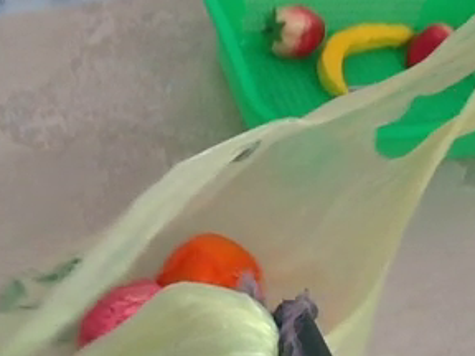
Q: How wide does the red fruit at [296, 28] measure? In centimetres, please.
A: 6.5
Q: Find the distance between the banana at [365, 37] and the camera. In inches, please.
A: 29.8
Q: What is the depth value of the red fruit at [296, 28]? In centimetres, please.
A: 70.1
